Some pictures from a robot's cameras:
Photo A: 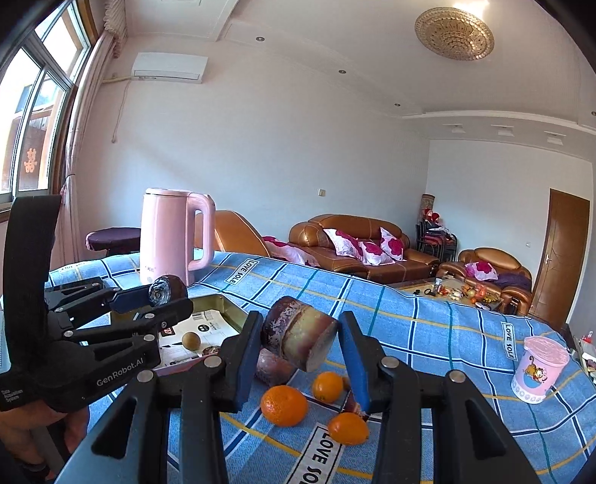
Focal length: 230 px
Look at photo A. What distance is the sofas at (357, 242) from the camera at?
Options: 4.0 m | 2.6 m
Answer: 2.6 m
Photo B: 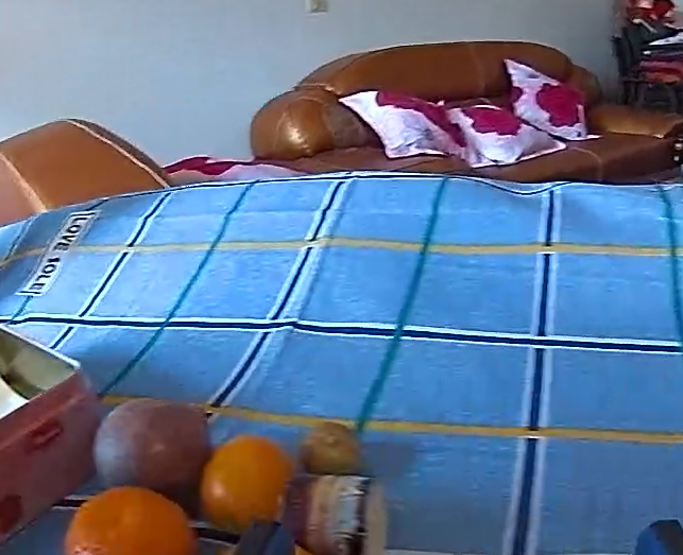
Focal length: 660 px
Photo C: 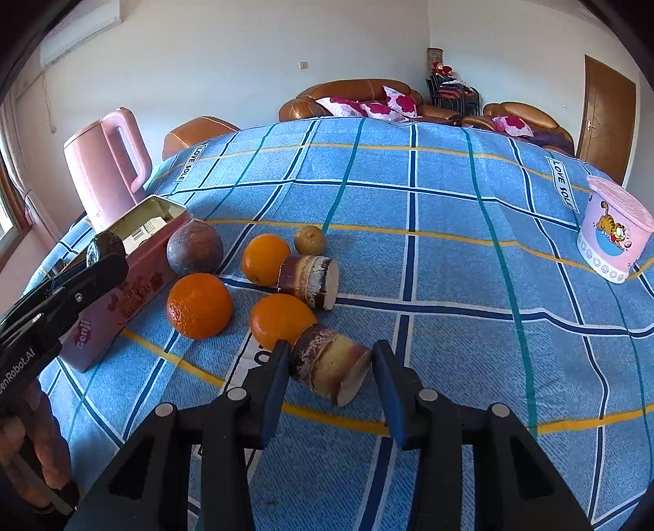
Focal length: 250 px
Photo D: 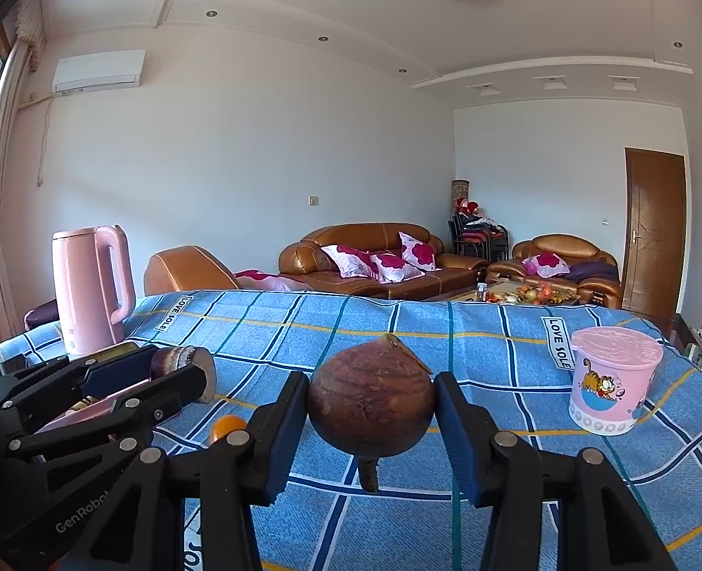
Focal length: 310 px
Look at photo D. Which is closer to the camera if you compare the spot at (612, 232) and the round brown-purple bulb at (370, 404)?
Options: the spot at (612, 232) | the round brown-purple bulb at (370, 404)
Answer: the round brown-purple bulb at (370, 404)
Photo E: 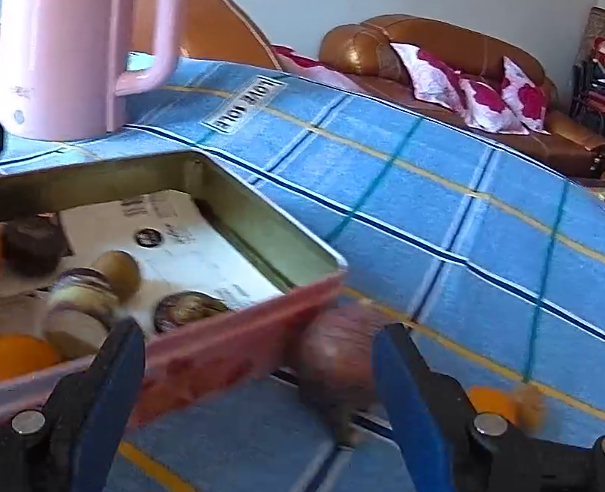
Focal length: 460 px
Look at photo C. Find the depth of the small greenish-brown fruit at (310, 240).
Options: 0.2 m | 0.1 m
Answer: 0.2 m
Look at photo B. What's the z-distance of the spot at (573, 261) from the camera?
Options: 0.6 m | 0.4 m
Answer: 0.4 m
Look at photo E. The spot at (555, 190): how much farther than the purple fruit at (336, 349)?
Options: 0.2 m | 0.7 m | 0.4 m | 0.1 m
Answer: 0.2 m
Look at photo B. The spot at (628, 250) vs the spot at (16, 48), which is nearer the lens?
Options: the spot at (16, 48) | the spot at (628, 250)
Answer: the spot at (628, 250)
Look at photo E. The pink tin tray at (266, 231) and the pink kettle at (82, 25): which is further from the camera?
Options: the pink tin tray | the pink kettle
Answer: the pink kettle
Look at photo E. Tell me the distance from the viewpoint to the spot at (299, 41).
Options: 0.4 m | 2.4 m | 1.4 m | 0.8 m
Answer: 2.4 m
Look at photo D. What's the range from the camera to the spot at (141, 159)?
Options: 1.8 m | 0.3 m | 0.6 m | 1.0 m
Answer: 1.8 m
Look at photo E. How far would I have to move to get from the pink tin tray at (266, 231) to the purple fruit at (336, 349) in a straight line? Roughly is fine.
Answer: 0.1 m
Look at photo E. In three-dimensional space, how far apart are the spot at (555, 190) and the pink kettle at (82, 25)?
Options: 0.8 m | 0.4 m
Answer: 0.4 m
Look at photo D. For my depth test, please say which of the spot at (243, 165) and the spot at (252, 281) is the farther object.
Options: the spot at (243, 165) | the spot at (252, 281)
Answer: the spot at (243, 165)
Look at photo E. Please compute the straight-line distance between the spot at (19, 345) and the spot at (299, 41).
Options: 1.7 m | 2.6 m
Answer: 2.6 m
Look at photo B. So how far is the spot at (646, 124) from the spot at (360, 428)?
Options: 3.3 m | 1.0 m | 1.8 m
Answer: 3.3 m
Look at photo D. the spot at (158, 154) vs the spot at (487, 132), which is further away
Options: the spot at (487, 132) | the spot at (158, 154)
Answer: the spot at (487, 132)
